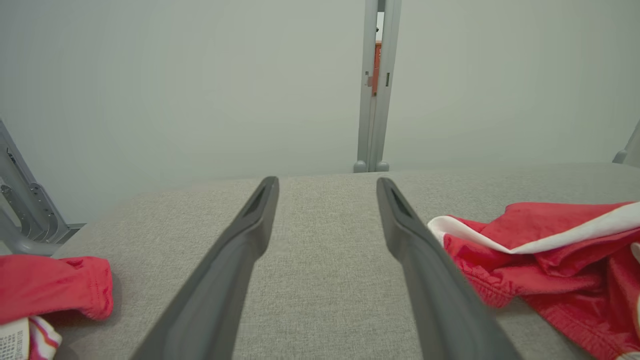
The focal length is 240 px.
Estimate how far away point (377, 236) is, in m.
0.287
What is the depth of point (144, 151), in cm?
68.3
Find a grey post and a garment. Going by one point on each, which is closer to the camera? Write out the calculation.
Grey post: at (375, 99), depth: about 66.9 cm
Garment: at (550, 260), depth: about 19.5 cm
Depths: 19.5 < 66.9
Closer: garment
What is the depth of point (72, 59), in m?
0.555
